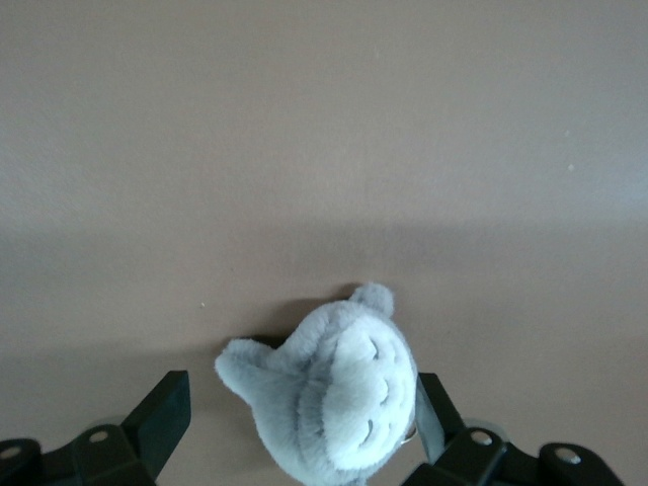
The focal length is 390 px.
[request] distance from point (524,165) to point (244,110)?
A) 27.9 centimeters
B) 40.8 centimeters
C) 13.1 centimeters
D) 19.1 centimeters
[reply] D)
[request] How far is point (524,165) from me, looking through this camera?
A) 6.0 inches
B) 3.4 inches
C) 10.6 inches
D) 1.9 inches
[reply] C)
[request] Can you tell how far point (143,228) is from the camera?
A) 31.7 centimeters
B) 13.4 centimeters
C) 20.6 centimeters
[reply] C)
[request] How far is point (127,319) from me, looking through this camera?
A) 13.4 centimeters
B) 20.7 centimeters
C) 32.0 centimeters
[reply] B)
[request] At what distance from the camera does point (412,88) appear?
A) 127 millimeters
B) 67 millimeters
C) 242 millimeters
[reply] C)
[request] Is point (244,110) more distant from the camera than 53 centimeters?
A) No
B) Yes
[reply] A)
